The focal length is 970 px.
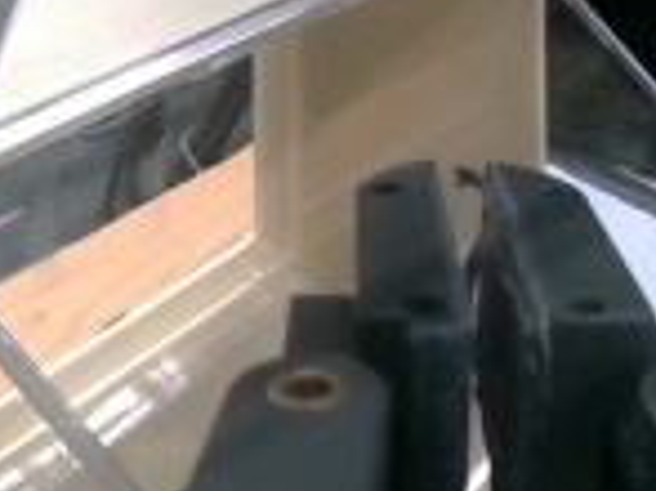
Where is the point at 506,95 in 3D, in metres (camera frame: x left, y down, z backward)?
(-0.040, -0.033, -0.219)

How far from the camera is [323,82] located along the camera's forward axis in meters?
0.26

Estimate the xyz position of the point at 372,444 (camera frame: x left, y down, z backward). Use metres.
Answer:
(-0.004, 0.015, -0.074)

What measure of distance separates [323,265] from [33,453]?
0.319 feet

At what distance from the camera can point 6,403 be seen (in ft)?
0.76

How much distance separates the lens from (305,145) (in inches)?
10.67

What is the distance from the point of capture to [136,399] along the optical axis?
0.25 meters

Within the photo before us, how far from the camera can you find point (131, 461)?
0.783 feet

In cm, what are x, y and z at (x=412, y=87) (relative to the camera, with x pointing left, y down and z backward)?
(-2.1, -3.8, -23.7)

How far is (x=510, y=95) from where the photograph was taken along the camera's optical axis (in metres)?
0.22

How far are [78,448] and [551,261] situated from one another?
6.66 inches

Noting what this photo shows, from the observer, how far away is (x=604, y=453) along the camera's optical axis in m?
0.09

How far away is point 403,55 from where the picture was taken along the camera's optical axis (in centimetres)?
23.6

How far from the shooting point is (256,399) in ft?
0.26
